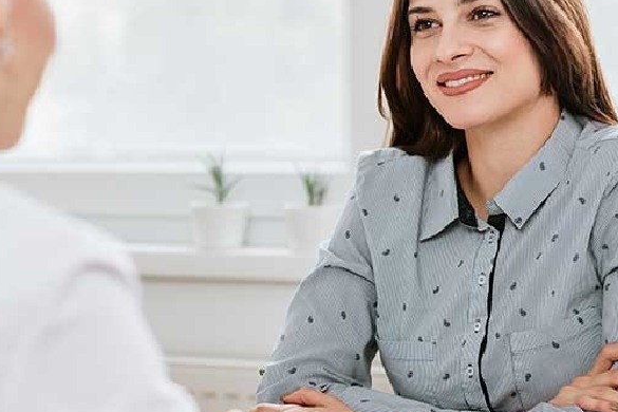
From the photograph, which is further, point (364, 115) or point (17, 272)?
point (364, 115)

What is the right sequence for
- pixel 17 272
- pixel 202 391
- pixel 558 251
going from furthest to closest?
1. pixel 202 391
2. pixel 558 251
3. pixel 17 272

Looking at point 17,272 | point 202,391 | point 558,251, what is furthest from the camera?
point 202,391

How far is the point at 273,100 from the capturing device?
2911 mm

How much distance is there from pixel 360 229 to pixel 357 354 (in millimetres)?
173

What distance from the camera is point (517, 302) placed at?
5.79 feet

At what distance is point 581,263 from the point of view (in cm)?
174

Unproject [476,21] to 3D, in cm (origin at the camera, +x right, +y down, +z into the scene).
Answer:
(22, -24, 188)

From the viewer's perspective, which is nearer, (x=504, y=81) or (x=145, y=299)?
(x=504, y=81)

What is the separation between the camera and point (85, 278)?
80cm

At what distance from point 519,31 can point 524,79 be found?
0.21ft

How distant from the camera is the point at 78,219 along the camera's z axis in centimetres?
303

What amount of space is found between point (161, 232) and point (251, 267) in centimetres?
33

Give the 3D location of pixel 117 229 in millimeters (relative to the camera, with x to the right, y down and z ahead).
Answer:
(-406, 51, 3019)

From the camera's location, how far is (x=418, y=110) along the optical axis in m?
2.03

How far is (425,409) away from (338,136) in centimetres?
126

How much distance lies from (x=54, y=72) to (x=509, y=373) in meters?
1.64

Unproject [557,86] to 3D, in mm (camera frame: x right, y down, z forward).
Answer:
(332, -160, 1896)

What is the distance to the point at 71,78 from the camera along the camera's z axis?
3.08 metres

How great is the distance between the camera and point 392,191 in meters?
1.94

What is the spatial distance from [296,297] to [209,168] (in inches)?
38.2

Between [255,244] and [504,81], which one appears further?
[255,244]

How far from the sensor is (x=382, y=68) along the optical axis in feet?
6.70
